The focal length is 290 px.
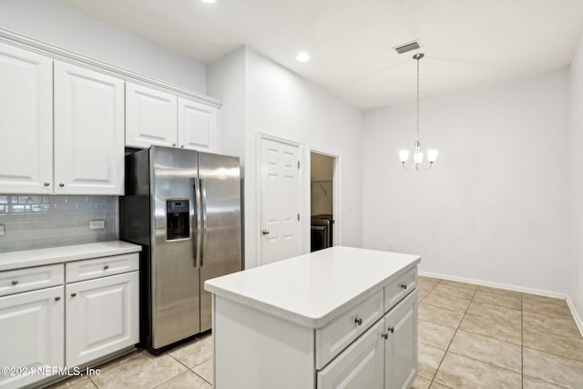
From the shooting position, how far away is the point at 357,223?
528 centimetres

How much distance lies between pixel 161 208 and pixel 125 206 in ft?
1.93

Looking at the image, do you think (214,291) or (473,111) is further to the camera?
(473,111)

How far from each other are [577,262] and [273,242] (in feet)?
10.8

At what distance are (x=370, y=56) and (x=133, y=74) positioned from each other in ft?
8.36

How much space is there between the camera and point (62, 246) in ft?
7.96

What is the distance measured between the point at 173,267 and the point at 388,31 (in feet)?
9.94

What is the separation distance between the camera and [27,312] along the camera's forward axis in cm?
187

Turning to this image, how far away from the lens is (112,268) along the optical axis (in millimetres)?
2264

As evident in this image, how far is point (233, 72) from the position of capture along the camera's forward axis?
3266mm

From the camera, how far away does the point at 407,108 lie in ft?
16.3

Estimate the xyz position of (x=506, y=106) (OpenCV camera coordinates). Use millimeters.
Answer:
(3062, -1261, 4090)

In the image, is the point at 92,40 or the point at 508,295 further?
the point at 508,295

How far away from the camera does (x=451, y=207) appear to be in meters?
4.51

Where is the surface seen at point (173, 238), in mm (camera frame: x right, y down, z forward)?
(-1018, 377, 2473)

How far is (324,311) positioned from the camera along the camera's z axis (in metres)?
1.07

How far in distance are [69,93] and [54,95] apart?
0.10 metres

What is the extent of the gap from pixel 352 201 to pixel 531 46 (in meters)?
3.07

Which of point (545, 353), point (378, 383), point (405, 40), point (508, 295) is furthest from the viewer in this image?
point (508, 295)

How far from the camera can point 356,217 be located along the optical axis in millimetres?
5258

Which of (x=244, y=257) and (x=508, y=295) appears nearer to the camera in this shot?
(x=244, y=257)

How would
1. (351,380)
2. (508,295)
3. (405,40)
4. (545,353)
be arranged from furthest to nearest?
1. (508,295)
2. (405,40)
3. (545,353)
4. (351,380)

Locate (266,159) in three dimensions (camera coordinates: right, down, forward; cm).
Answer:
(-30, -41, 339)
